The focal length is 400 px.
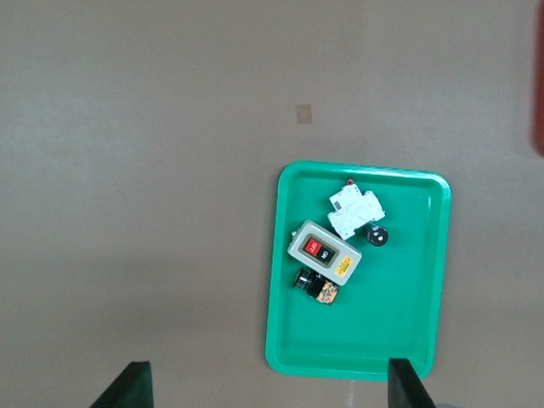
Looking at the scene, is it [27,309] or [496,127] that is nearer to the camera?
[496,127]

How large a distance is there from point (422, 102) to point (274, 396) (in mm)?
525

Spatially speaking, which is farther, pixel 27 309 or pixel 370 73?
pixel 27 309

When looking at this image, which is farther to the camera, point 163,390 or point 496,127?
point 163,390

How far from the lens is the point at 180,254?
25.11 inches

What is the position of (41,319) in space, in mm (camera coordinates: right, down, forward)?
(-366, 185, 652)

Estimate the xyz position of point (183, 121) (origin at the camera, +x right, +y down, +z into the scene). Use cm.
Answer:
(-13.5, -12.7, 62.8)

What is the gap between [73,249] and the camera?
2.116 ft

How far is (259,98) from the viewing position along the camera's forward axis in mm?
621

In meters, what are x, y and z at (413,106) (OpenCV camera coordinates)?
(0.220, -0.151, 0.612)

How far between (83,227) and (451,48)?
0.64m

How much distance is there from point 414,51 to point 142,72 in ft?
1.37

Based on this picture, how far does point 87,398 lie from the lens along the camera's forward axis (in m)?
0.66

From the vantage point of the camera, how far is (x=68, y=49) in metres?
0.63

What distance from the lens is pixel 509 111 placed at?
0.61 metres

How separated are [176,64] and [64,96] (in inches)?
7.01

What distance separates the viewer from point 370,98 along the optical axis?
0.61 m

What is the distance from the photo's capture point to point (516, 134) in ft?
1.99

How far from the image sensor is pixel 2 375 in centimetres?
66.0

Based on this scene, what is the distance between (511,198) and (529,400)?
33.8 centimetres

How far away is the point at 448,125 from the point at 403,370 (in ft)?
1.84
